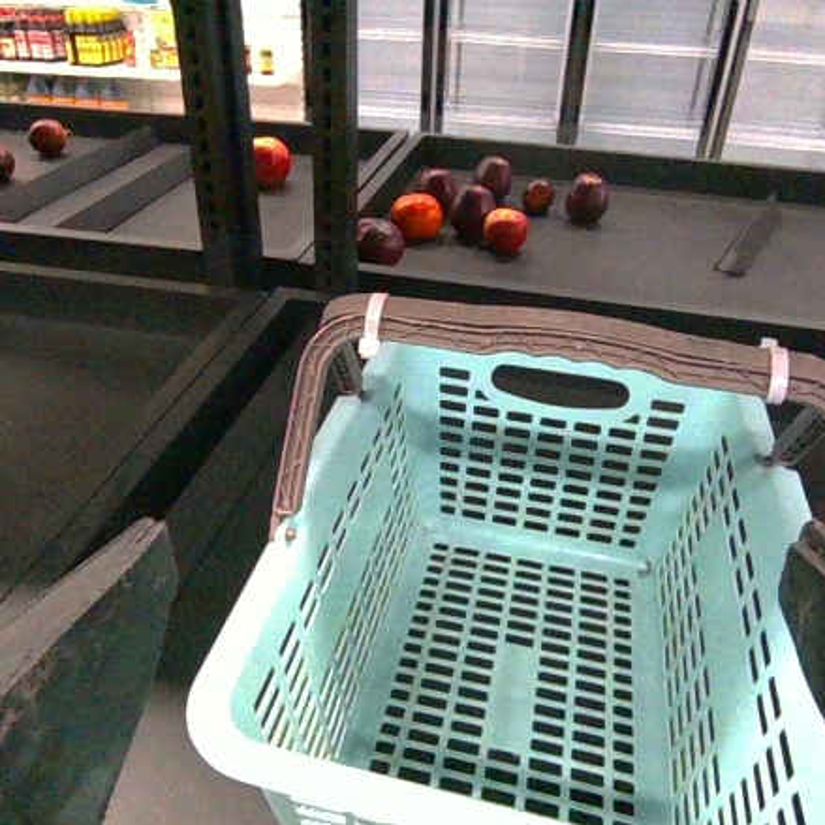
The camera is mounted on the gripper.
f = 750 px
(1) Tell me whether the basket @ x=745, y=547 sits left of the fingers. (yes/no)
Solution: No
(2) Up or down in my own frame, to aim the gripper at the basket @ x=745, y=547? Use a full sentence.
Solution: In the tool frame, pointing straight at the basket @ x=745, y=547 requires the gripper to move down.
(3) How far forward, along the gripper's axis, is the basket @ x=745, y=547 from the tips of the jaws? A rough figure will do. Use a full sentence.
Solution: For the fingertips to be even with the basket @ x=745, y=547, the arm must advance 25 centimeters.
